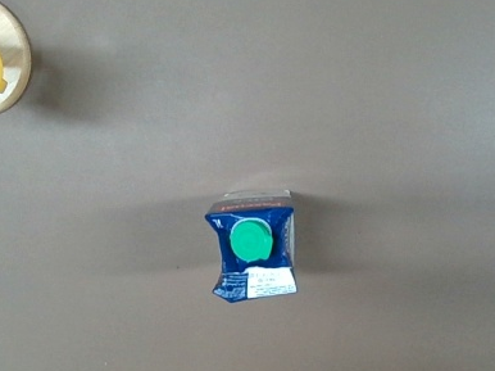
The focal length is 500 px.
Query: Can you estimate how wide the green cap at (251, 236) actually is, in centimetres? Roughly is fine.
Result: 3 cm
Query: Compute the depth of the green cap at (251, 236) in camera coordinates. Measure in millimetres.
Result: 382 mm
